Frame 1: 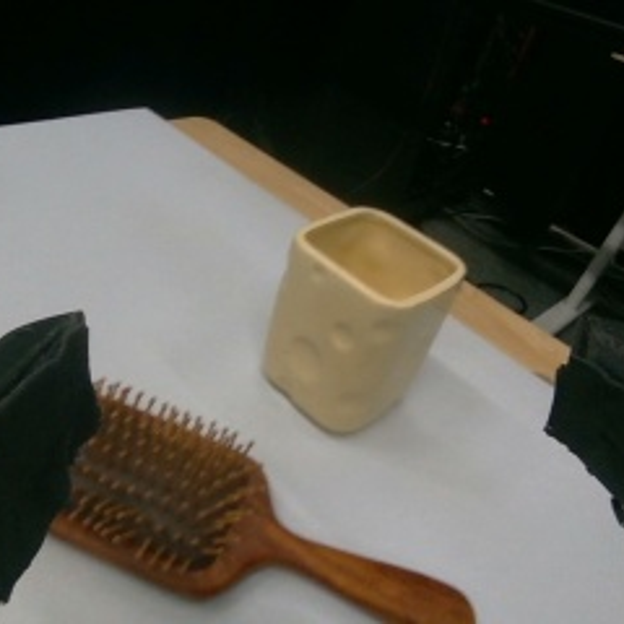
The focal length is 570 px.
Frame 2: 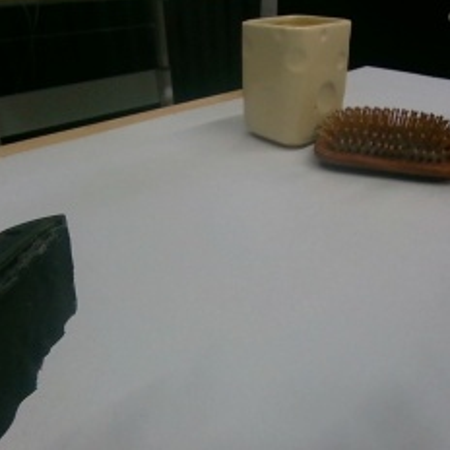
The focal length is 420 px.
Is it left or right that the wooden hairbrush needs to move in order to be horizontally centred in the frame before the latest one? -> right
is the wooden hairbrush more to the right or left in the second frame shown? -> right
